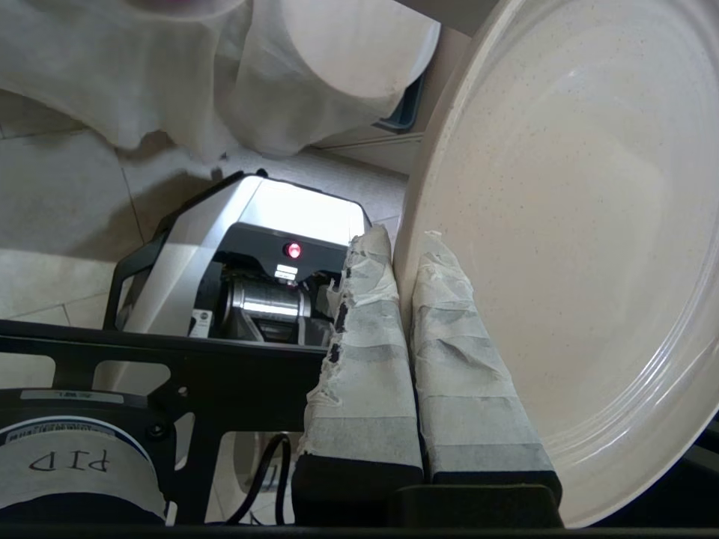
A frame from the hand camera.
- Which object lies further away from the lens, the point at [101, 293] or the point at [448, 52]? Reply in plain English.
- The point at [101, 293], by depth.
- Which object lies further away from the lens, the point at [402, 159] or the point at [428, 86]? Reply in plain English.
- The point at [402, 159], by depth.
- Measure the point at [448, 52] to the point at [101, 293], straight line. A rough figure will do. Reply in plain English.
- Close to 31 in.
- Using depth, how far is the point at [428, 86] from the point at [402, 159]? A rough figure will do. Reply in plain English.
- Just about 7 in.
